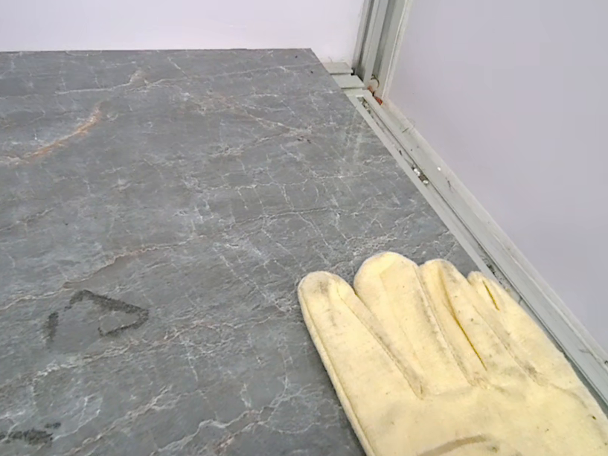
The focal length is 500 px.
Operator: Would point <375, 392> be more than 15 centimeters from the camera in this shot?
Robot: Yes.
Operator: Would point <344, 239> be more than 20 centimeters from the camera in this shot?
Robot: Yes.
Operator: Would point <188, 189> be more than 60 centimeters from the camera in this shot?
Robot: No.
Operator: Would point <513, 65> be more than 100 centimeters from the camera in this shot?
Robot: No.
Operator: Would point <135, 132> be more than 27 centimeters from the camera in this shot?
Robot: Yes.
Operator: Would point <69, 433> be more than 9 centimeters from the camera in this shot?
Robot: Yes.
